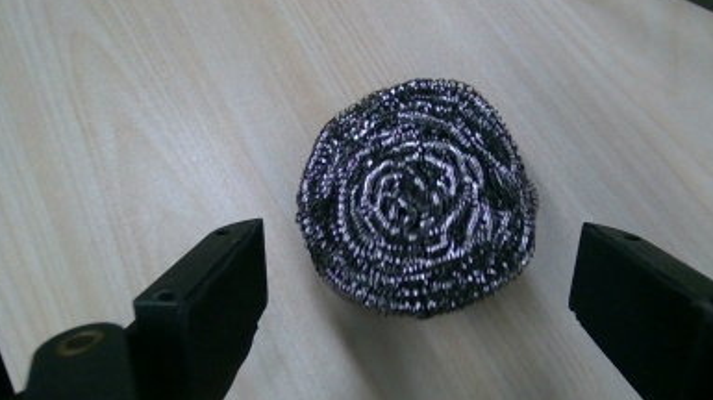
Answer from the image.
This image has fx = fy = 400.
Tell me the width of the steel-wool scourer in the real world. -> 5.5 centimetres
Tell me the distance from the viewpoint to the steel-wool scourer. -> 9.1 centimetres
